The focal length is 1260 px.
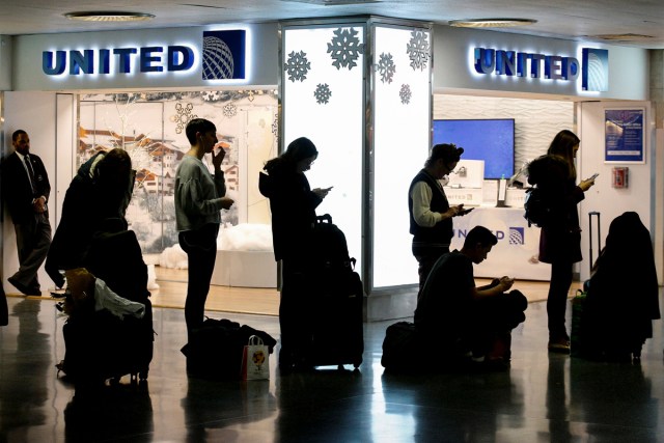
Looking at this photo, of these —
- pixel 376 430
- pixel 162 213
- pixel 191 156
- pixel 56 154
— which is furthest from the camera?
pixel 162 213

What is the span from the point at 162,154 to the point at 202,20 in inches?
186

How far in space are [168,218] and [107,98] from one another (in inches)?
67.0

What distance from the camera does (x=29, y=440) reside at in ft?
19.6

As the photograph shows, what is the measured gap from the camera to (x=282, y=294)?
7.98m

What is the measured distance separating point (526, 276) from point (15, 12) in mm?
6878

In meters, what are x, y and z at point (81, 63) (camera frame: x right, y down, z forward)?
(-2.49, -1.57, 12.52)

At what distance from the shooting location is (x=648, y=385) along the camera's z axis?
766cm

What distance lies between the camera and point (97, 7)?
10453mm

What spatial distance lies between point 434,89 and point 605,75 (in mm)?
3052

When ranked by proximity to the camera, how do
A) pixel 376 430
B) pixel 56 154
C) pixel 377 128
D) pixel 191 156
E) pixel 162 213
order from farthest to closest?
pixel 162 213
pixel 56 154
pixel 377 128
pixel 191 156
pixel 376 430

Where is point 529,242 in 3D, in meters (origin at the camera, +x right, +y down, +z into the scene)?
(2.32, 0.24, 14.78)

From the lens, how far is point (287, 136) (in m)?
10.9

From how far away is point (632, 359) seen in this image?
340 inches

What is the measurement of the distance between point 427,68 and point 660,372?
401cm

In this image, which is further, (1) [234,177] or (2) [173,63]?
(1) [234,177]

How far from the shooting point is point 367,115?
1059cm

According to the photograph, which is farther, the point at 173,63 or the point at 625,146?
the point at 625,146

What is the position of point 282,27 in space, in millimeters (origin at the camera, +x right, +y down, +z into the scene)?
(-429, -1688, 10953)

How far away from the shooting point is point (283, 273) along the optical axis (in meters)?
8.05

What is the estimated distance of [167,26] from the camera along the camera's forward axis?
11.8 metres

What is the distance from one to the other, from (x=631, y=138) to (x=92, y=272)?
28.3ft

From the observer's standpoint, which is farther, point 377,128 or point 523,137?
point 523,137
